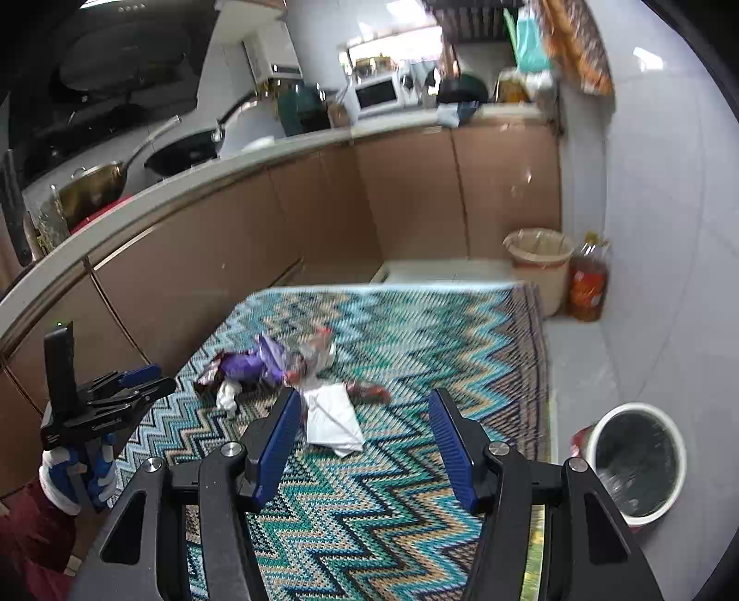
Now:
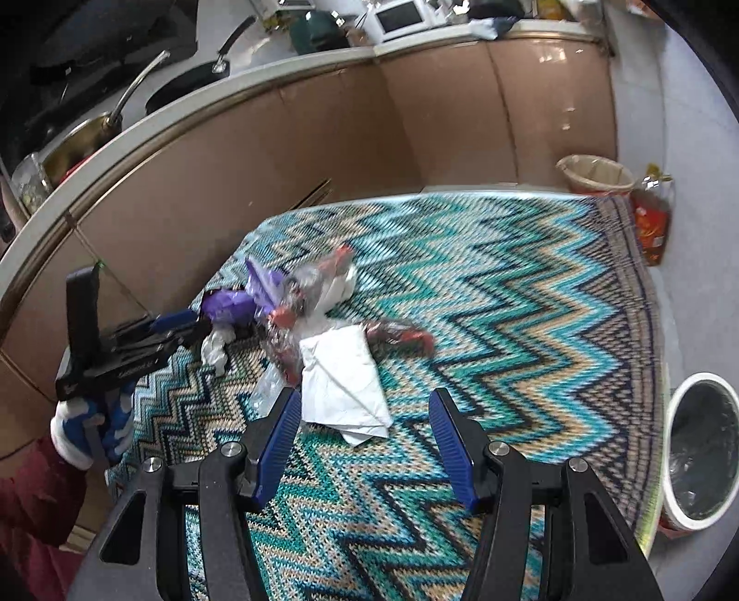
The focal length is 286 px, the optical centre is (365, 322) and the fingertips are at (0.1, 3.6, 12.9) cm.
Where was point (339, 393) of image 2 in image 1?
[332, 424]
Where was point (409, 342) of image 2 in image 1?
[373, 395]
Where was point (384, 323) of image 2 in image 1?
[358, 383]
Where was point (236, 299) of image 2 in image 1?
[251, 362]
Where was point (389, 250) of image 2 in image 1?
[358, 332]
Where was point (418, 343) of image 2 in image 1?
[379, 395]
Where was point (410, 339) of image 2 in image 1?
[374, 392]
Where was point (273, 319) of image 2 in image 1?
[288, 377]
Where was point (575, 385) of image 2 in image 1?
[479, 415]
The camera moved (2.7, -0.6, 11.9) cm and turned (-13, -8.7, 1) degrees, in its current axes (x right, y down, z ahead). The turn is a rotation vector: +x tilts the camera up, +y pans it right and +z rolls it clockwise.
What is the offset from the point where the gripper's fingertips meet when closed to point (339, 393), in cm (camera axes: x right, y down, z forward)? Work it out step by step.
Match in image 1: (332, 424)
Lens distortion: small
Corrected for the turn = (332, 424) rotated by (13, 8.7, -1) degrees = (377, 355)
Disparity in x = 377 − 339 = 38 px
Pixels from centre = 377 − 365 = 12 px
Depth = (focal length × move right − pixels from centre × move ahead) ÷ disparity = (286 × 2.7 − 12 × 11.9) ÷ 38 = (772.2 − 142.8) ÷ 38 = 629.4 ÷ 38 = 16.6 cm
Right of the camera = (x − centre x) × depth ÷ focal length = (339 − 365) × 16.6 ÷ 286 = -1.5 cm
Down from the camera = (y − centre y) × depth ÷ focal length = (393 − 322) × 16.6 ÷ 286 = 4.1 cm
From the fingertips = (right, down, depth) − fingertips = (-1.5, 4.1, 16.6) − (0.1, 3.6, 12.9) = (-1.6, 0.5, 3.7) cm
Between the fingers? no
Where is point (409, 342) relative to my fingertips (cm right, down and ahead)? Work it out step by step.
Match in image 1: (373, 395)
Lens distortion: small
Corrected for the turn = (373, 395) rotated by (13, 8.7, -1) degrees = (417, 329)
Disparity in y = 329 − 342 = -13 px
Pixels from centre = 329 − 322 = 7 px
Depth = (focal length × move down − pixels from centre × move ahead) ÷ disparity = (286 × (-0.6) − 7 × 11.9) ÷ (-13) = (-171.6 − 83.3) ÷ (-13) = -254.9 ÷ (-13) = 19.6 cm
Right of the camera = (x − centre x) × depth ÷ focal length = (409 − 365) × 19.6 ÷ 286 = 3.0 cm
Down from the camera = (y − centre y) × depth ÷ focal length = (342 − 322) × 19.6 ÷ 286 = 1.4 cm
From the fingertips = (right, down, depth) − fingertips = (3.0, 1.4, 19.6) − (0.1, 3.6, 12.9) = (2.9, -2.2, 6.7) cm
Between the fingers? no
